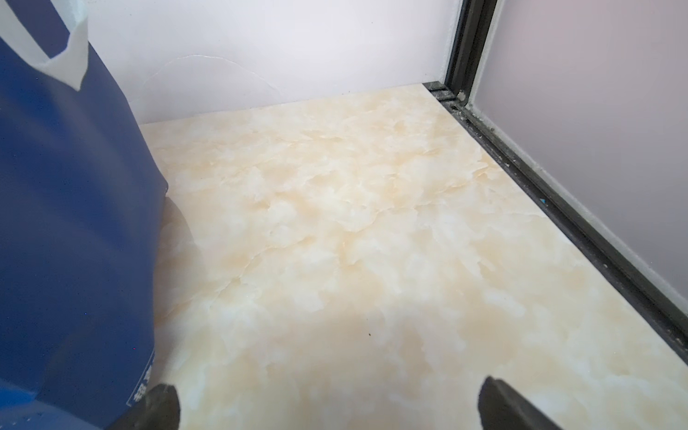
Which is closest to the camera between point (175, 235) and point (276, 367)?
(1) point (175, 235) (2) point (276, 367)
(2) point (276, 367)
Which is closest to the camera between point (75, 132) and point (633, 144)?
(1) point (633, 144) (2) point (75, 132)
(2) point (75, 132)
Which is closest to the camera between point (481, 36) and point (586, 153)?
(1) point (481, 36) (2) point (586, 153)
(2) point (586, 153)
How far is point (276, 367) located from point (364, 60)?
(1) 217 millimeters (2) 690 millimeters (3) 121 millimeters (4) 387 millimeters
(4) 387 millimeters
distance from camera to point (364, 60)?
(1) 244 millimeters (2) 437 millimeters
(2) 437 millimeters
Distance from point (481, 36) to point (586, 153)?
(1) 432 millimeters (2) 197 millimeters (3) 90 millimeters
(2) 197 millimeters
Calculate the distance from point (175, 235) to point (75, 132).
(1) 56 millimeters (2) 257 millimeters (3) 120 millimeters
(3) 120 millimeters
